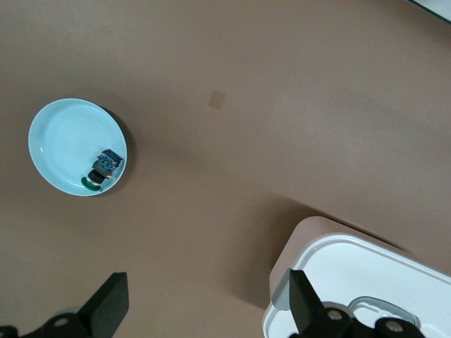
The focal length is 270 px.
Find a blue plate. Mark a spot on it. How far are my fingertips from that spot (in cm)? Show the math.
Where the fingertips would meet: pixel (210, 275), depth ≈ 16.4 cm
Blue plate: pixel (71, 130), depth ≈ 51.5 cm
Ahead = object depth - fingertip depth = 51.5 - 16.4 = 35.1 cm
Right of the fingertips ≈ -28.6 cm
Down from the fingertips ≈ -14.1 cm
Straight-line distance = sqrt(ahead^2 + right^2 + down^2) = sqrt(35.1^2 + (-28.6)^2 + (-14.1)^2) = 47.4 cm
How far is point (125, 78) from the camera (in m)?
0.491
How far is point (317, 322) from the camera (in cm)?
10.1
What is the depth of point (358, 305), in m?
0.416
